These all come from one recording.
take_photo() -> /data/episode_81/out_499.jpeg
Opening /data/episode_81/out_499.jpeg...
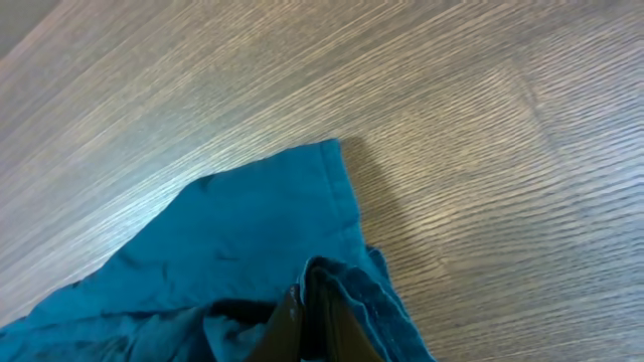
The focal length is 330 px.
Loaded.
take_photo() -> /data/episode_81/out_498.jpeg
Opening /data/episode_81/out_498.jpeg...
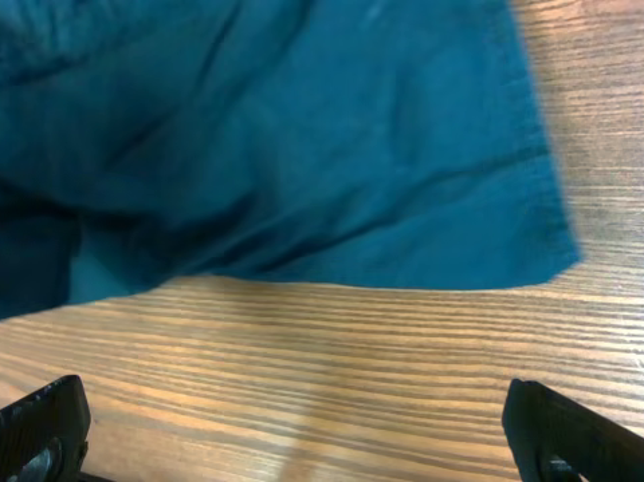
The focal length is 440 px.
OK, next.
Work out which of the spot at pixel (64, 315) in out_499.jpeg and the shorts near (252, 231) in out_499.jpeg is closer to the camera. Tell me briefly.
Closer: the shorts near (252, 231) in out_499.jpeg

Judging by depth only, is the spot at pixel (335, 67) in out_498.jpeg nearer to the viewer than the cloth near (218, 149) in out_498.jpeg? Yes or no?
yes

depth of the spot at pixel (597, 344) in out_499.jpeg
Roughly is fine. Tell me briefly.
15 cm, roughly.

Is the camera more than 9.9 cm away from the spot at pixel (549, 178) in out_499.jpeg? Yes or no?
yes

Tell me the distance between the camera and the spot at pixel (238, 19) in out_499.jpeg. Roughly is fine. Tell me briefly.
25 cm or so.

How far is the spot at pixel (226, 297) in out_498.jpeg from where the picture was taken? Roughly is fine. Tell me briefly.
Approximately 29 cm.

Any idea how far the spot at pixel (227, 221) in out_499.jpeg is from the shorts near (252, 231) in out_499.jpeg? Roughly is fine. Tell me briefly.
2 cm or so.

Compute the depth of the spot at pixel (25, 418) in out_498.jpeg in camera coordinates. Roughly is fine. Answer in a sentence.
That's 7 cm.

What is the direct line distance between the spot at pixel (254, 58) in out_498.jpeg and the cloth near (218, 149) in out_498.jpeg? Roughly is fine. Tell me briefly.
Somewhere around 6 cm.

